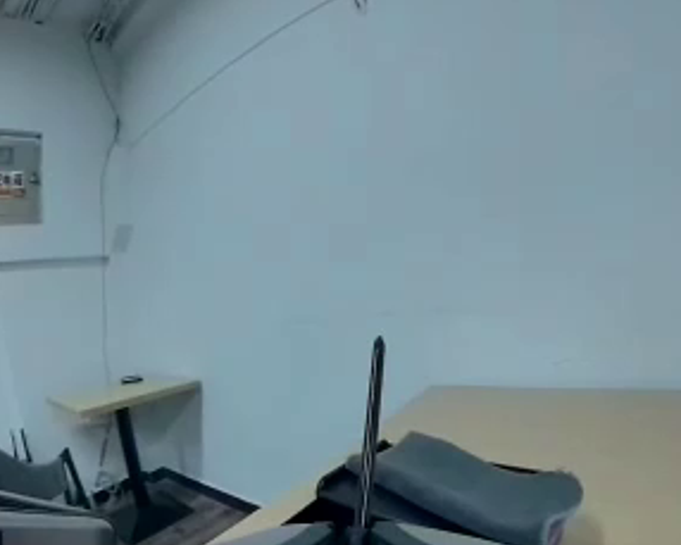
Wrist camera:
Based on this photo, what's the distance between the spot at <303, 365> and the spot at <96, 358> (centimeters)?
148.8 cm

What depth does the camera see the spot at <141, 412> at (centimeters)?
197.8 cm

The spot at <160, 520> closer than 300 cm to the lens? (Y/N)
Y

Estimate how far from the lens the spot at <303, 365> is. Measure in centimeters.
126.8 cm

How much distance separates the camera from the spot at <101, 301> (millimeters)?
1980 mm

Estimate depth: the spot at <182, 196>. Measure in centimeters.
164.4 cm

